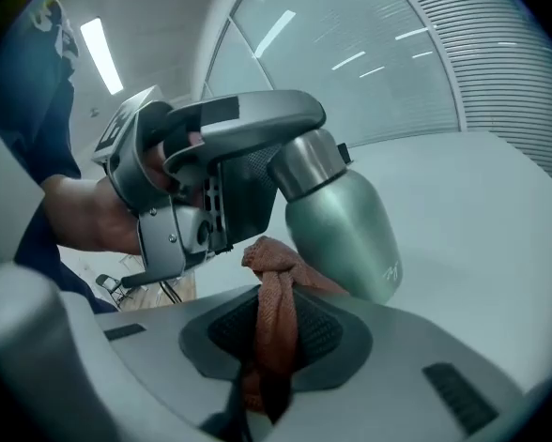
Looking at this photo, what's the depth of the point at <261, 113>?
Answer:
about 6.5 centimeters
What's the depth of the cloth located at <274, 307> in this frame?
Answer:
about 6.8 centimeters
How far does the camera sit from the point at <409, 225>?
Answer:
about 14.4 centimeters
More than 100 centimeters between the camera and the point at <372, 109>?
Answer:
no
